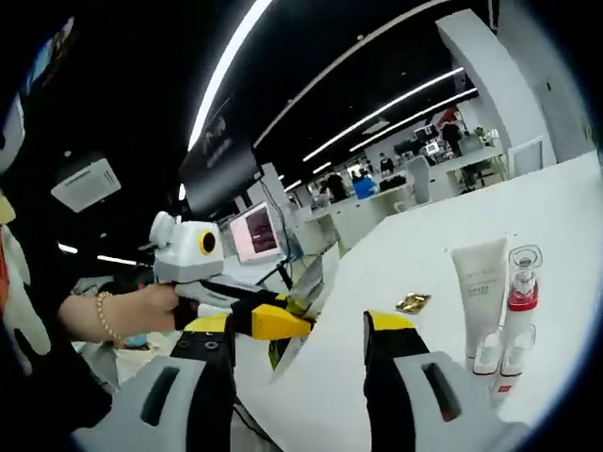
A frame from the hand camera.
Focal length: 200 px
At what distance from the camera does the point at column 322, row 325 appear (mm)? 454 mm
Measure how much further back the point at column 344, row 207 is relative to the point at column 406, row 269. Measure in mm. 2466 mm
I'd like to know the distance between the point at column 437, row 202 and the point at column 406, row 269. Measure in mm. 650 mm
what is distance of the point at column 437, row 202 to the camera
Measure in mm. 891 mm
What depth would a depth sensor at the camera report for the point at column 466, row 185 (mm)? 2263 mm
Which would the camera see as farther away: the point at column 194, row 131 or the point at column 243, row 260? the point at column 194, row 131
